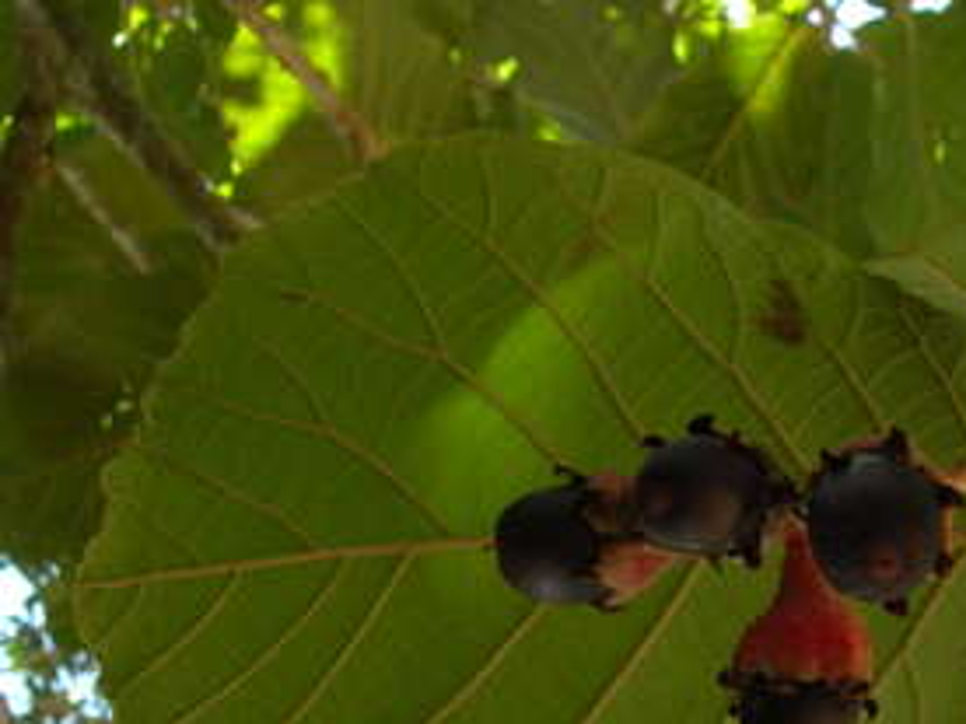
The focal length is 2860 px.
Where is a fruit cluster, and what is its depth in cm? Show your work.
Position in the image: (736, 519)
Edges: (505, 508), (908, 599)
Size in pixels = √((908 − 505)² + (599 − 508)²) = 413 px
Physical size ≈ 4.3 cm
Distance from the camera = focal length × physical size / size in pixels = 2860 × 4.3 / 413 = 29.8 cm
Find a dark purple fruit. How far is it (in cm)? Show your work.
Position in the image: (880, 522)
Edges: (866, 445), (894, 610)
Size in pixels = √((894 − 866)² + (610 − 445)²) = 167 px
Physical size ≈ 1.6 cm
Distance from the camera = focal length × physical size / size in pixels = 2860 × 1.6 / 167 = 27.4 cm
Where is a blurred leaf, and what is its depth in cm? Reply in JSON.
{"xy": [425, 631], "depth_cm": 34.6}
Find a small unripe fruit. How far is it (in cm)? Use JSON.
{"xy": [799, 669], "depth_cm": 29.7}
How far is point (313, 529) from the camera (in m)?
0.342
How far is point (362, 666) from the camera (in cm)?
34.5
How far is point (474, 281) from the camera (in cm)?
34.7
